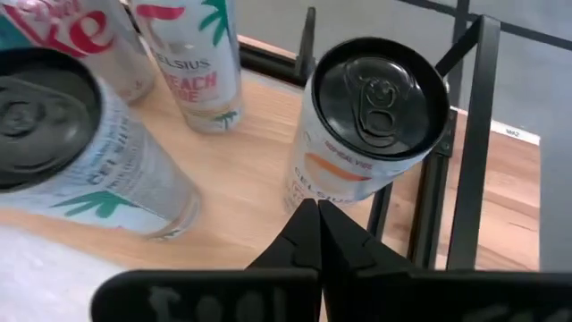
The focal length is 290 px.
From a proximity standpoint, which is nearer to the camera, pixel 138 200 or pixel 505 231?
pixel 138 200

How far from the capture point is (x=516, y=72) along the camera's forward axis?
54.61 inches

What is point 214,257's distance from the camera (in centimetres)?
21.9

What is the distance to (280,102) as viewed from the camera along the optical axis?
0.913 ft

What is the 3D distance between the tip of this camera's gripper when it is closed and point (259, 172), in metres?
0.146

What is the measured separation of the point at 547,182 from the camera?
3.903ft

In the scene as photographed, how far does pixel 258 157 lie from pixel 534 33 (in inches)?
75.16

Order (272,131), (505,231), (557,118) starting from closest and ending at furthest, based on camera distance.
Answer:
(272,131), (505,231), (557,118)

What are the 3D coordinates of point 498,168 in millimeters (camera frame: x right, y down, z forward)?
(229, 7, 315)

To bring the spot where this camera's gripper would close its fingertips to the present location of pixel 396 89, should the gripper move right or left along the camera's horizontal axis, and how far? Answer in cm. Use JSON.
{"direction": "right", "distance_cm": 3.1}

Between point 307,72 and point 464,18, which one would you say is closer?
point 307,72

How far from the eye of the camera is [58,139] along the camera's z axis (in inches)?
3.74

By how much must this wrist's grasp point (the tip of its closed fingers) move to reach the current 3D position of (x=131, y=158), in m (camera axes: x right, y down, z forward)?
(-0.075, -0.020, 0.008)

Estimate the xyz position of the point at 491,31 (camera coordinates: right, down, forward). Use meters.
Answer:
(0.110, -0.071, 0.157)

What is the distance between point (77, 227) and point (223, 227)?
0.370 ft

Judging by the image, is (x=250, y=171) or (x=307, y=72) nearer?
(x=250, y=171)

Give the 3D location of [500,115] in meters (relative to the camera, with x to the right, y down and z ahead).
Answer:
(0.954, -0.210, 1.295)

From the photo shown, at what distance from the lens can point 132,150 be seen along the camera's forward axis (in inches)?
4.59

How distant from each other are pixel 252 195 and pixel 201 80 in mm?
100

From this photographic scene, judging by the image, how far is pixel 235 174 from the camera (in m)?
0.248

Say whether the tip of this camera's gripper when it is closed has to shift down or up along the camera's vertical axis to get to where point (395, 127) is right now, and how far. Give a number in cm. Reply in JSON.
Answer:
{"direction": "up", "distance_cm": 3.1}

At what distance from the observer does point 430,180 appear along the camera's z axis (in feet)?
0.933

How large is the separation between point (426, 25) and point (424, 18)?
0.048 metres

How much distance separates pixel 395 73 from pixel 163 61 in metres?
0.138

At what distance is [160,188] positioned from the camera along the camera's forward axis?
0.153m

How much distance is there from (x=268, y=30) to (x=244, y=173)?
52.76 inches

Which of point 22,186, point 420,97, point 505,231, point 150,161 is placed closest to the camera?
point 22,186
